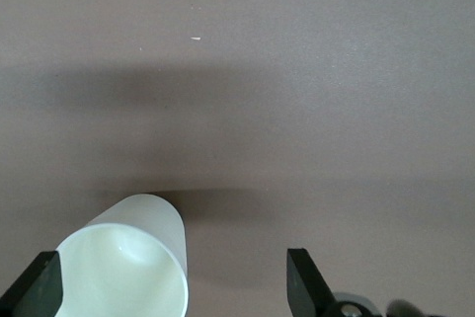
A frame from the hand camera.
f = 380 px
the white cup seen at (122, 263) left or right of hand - left
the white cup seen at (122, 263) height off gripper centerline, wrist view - 5.7 centimetres down
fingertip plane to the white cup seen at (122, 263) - 10.1 centimetres
